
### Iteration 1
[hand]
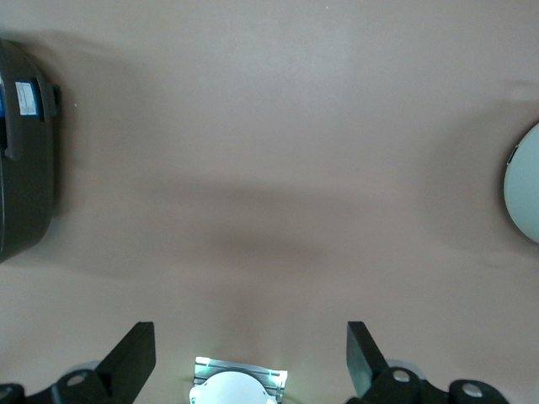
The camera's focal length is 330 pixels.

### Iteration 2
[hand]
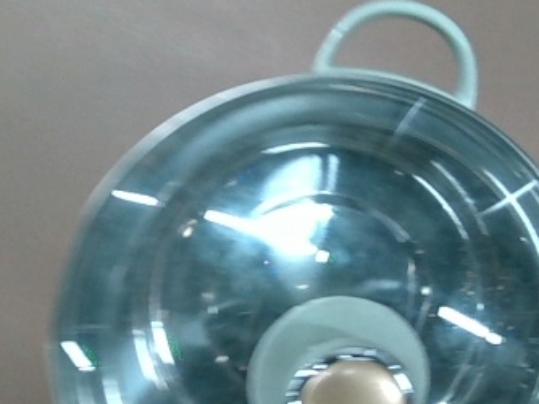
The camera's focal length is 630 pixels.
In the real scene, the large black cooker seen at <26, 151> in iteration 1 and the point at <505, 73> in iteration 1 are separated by 0.73 m, point to point.
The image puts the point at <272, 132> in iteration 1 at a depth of 0.55 m.
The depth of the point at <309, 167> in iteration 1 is 0.56 m.
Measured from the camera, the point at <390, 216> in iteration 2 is 0.32 m away.
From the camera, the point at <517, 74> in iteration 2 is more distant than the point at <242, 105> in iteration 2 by 0.13 m.
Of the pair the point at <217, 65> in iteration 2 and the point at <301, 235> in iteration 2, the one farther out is the point at <217, 65> in iteration 2.
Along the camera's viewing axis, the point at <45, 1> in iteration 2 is 0.39 m out.
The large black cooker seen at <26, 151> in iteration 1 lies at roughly 0.46 m from the camera.
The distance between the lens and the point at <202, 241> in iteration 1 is 0.61 m.
